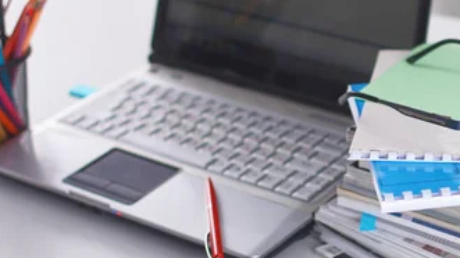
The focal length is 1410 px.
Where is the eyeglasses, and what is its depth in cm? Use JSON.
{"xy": [455, 122], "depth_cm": 106.0}
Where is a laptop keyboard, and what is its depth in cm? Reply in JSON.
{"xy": [218, 136], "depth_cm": 125.4}
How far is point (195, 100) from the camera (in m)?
1.307
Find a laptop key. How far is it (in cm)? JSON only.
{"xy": [168, 149], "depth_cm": 123.3}
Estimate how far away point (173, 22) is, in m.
1.349
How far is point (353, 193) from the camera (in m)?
1.103
